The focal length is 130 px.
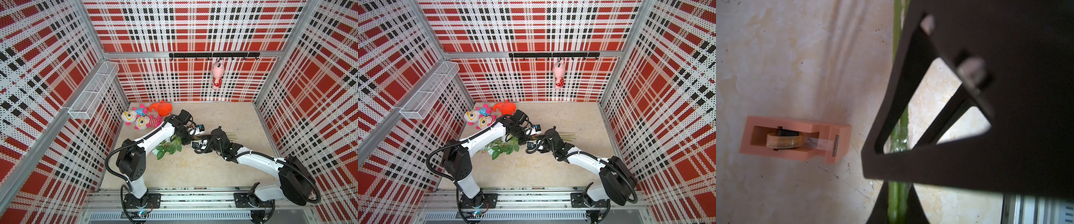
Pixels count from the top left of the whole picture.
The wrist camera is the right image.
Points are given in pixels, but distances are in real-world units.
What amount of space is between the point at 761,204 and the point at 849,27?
30.7 centimetres

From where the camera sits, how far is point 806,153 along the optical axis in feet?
0.519

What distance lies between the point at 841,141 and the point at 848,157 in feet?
0.173

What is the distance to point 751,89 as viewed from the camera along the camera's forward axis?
20.7 centimetres

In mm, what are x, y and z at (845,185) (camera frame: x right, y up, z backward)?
(-87, -117, -210)

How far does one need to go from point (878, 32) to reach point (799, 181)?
27.2 cm

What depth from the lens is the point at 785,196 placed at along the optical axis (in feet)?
0.658

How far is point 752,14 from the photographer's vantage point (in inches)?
8.45

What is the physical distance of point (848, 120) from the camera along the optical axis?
0.217m

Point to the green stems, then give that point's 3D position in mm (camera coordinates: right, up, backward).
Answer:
(898,207), at (1, -43, -60)

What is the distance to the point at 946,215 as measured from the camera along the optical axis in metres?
0.220

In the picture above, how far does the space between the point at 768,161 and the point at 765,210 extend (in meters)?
0.070

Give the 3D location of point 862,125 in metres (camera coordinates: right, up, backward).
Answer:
(-0.061, -0.024, -0.219)

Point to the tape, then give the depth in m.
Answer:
[793, 139], 0.156 m

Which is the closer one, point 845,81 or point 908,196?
point 908,196

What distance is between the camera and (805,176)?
0.205m

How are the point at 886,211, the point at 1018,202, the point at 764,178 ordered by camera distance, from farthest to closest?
the point at 1018,202, the point at 764,178, the point at 886,211

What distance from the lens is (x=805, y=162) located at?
207 millimetres

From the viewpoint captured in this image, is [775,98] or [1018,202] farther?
[1018,202]
